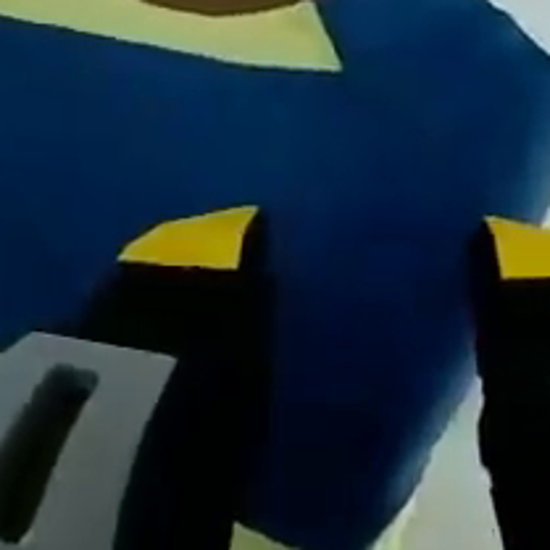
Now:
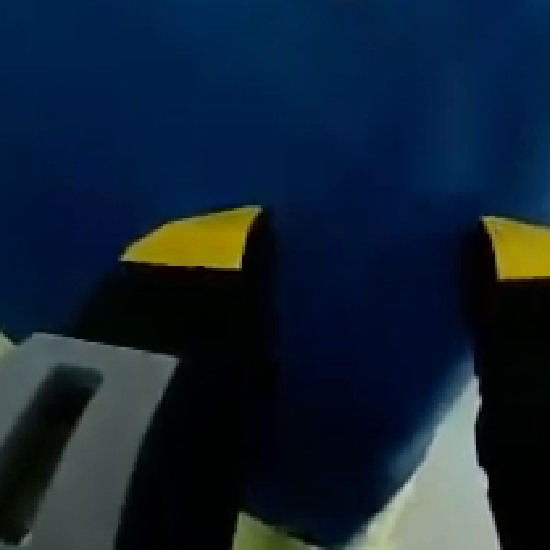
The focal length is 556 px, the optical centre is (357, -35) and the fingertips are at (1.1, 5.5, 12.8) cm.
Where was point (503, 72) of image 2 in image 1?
[471, 132]
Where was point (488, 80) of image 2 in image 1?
[456, 141]
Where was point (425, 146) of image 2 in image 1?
[402, 205]
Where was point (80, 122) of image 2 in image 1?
[97, 206]
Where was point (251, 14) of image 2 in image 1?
[237, 99]
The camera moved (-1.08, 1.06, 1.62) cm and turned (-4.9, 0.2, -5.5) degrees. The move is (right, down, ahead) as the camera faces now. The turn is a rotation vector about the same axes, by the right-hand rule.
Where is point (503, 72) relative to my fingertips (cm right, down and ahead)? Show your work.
In image 1: (471, 132)
Lens distortion: small
Without the rotation = (471, 132) rotated by (4.9, -0.2, 5.5) degrees = (453, 91)
Disparity in x = 453 − 503 = -50 px
Pixels from centre = 453 − 357 = 96 px
Depth = (focal length × move right − pixels from centre × move ahead) ÷ disparity = (556 × (-1.08) − 96 × 1.62) ÷ (-50) = (-600.48 − 155.52) ÷ (-50) = -756 ÷ (-50) = 15.1 cm
Right of the camera ≈ 4.1 cm
Down from the camera ≈ 3.0 cm
Offset = (right, down, depth) − fingertips = (4.1, 3.0, 15.1) − (1.1, 5.5, 12.8) = (3.0, -2.5, 2.3) cm
Is that point where the fingertips would close? no
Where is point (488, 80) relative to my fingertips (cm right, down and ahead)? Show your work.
In image 1: (456, 141)
Lens distortion: small
Without the rotation = (456, 141) rotated by (4.9, -0.2, 5.5) degrees = (437, 98)
Disparity in x = 437 − 488 = -51 px
Pixels from centre = 437 − 357 = 80 px
Depth = (focal length × move right − pixels from centre × move ahead) ÷ disparity = (556 × (-1.08) − 80 × 1.62) ÷ (-51) = (-600.48 − 129.6) ÷ (-51) = -730.08 ÷ (-51) = 14.3 cm
Right of the camera ≈ 3.5 cm
Down from the camera ≈ 3.1 cm
Offset = (right, down, depth) − fingertips = (3.5, 3.1, 14.3) − (1.1, 5.5, 12.8) = (2.4, -2.4, 1.5) cm
Is that point where the fingertips would close? no
